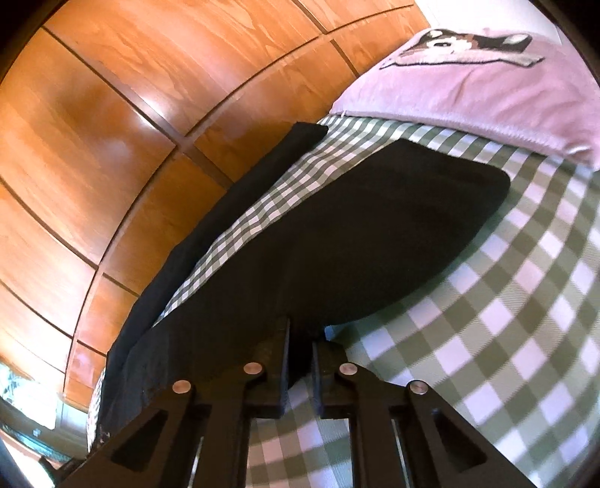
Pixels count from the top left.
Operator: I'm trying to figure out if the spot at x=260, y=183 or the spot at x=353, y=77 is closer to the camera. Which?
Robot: the spot at x=260, y=183
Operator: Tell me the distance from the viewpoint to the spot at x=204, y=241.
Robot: approximately 31.9 cm
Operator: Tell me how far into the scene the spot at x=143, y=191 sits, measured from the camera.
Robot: approximately 38.3 cm
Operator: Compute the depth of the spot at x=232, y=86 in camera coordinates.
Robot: approximately 34.6 cm
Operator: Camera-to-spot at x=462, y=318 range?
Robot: approximately 9.4 cm
